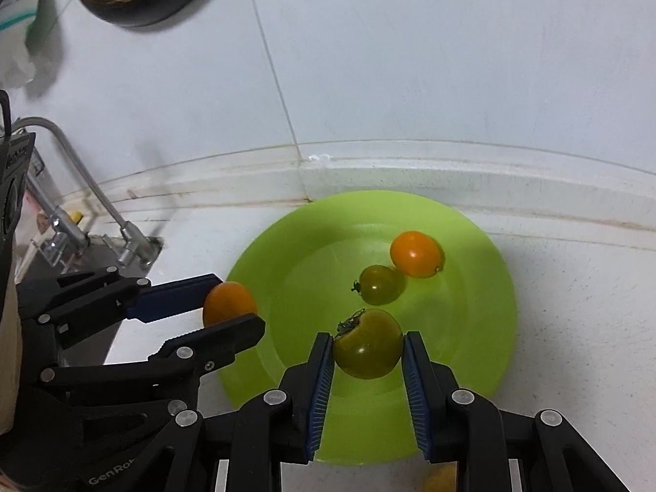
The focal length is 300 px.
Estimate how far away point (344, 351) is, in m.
0.11
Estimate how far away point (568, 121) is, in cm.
20.5
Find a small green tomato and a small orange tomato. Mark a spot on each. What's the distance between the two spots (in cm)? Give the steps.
Small green tomato: pixel (379, 283), depth ≈ 19.2 cm
Small orange tomato: pixel (415, 253), depth ≈ 19.3 cm
Difference across the image ≈ 3.0 cm
Depth difference = 19.3 - 19.2 = 0.1 cm
Distance = sqrt(difference across the image^2 + depth difference^2) = sqrt(3.0^2 + 0.1^2) = 3.0 cm
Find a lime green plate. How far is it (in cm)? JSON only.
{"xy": [480, 285], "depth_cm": 18.5}
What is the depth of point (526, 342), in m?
0.17
